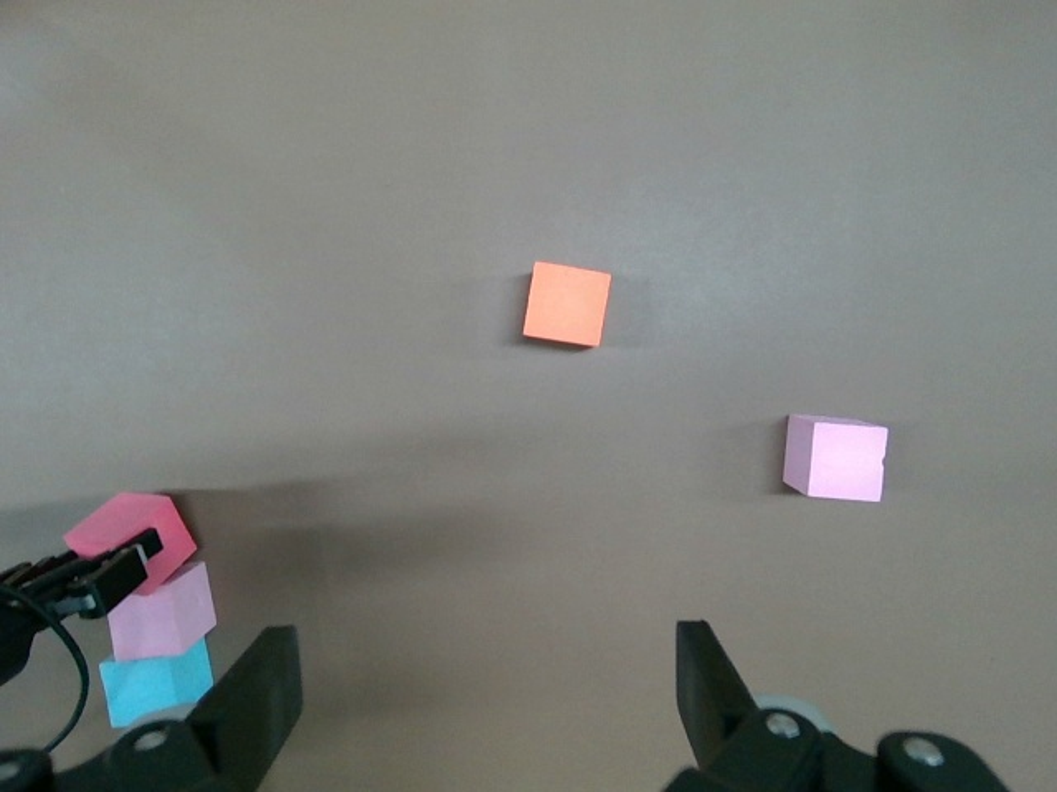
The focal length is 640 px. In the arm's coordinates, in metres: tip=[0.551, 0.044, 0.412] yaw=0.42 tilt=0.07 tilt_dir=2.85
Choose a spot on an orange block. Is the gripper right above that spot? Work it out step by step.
Orange block: pixel (567, 296)
Going straight down, the gripper lands at: (539, 431)
Gap right in the image ≈ 0.025 m
Gap up in the image ≈ 0.116 m
Image right, in the arm's axes = (cos(yaw), sin(yaw)) = (cos(0.42), sin(0.42)) = (0.913, 0.408)
Image up, in the arm's axes = (-sin(yaw), cos(yaw)) = (-0.408, 0.913)
Move = gap right × image right + gap up × image up = 0.025 × (0.913, 0.408) + 0.116 × (-0.408, 0.913) = (-0.025, 0.116) m
Goal = tip + move = (0.551, 0.044) + (-0.025, 0.116) = (0.526, 0.160) m
Distance to move = √((-0.025)² + 0.116²) = 0.119 m
Lined up (within 0.02 m)? 0.119 ≥ 0.02, so no
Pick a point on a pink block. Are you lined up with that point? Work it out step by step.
Pink block: pixel (834, 454)
Going straight down, the gripper lands at: (539, 431)
Gap right in the image ≈ 0.240 m
Gap up in the image ≈ -0.015 m
Image right, in the arm's axes = (cos(yaw), sin(yaw)) = (cos(0.42), sin(0.42)) = (0.913, 0.408)
Image up, in the arm's axes = (-sin(yaw), cos(yaw)) = (-0.408, 0.913)
Move = gap right × image right + gap up × image up = 0.240 × (0.913, 0.408) + (-0.015) × (-0.408, 0.913) = (0.225, 0.084) m
Goal = tip + move = (0.551, 0.044) + (0.225, 0.084) = (0.776, 0.128) m
Distance to move = √(0.225² + 0.084²) = 0.240 m
Lined up (within 0.02 m)? 0.240 ≥ 0.02, so no
